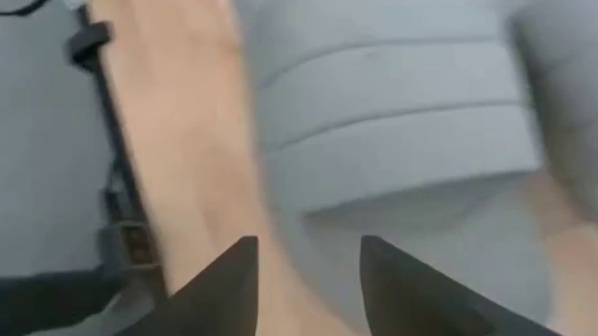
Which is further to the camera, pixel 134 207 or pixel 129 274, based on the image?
pixel 134 207

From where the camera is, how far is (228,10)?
17.07 inches

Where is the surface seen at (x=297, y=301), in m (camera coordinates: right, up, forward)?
(-0.002, -0.114, 0.352)

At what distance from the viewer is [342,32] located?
0.133 metres

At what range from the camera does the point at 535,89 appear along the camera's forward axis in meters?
0.156

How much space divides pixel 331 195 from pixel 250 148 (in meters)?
0.273

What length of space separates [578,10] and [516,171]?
6.0cm

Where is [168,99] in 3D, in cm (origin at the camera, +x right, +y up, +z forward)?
(-13.7, 7.1, 43.0)

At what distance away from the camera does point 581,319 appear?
0.981ft

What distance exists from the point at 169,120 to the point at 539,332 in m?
0.406

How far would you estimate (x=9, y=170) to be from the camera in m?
1.570

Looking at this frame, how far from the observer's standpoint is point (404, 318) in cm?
7.9

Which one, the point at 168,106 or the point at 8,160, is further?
the point at 8,160

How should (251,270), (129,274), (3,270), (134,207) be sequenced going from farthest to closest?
(3,270) → (134,207) → (129,274) → (251,270)

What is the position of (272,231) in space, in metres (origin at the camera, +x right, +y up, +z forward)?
(-0.024, -0.056, 0.371)

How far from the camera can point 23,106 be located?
5.301 ft

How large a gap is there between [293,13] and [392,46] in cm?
3.4

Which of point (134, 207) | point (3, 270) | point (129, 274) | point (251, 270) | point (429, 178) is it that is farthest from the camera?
point (3, 270)

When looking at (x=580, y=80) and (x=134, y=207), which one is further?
(x=134, y=207)

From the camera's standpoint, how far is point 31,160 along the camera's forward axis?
1.548 metres

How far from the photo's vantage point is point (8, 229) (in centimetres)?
150.9

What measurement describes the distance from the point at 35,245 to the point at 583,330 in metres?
1.657

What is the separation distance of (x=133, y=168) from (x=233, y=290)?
1.274 ft
